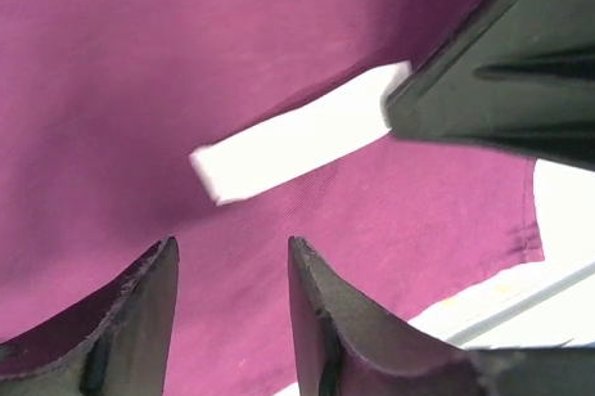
**I need to know whether the cloth at x=68, y=18 is less than 170 millimeters from the hand's fingertips. Return a boolean.**
true

**How far left/right must the TCP travel to sit in line with the small white tag at x=280, y=149 (mm)?**
right 14

**depth from camera for the small white tag at x=280, y=149
(Unit: mm)**
159

